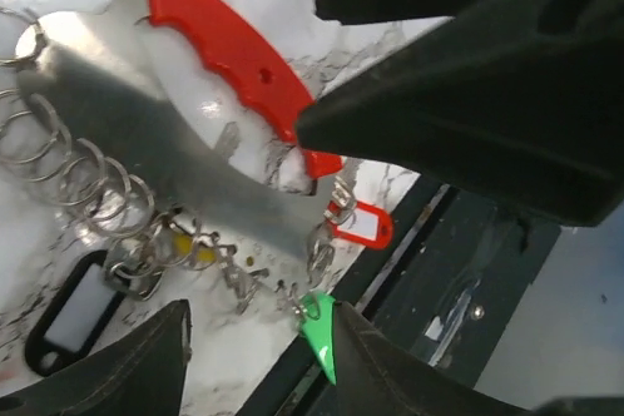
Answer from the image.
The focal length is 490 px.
Must the jaws be moved left so they line up with the green tag? Answer: Nope.
tcp to the green tag along the approach axis, how far
[millimetres] Answer: 45 mm.
